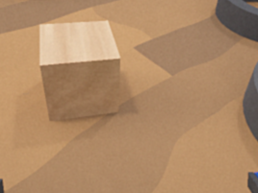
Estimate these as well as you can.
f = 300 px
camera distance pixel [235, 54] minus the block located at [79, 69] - 81 millimetres
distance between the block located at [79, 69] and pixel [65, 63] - 8 millimetres
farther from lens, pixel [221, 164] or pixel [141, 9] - pixel [141, 9]
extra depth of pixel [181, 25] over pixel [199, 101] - 73 millimetres
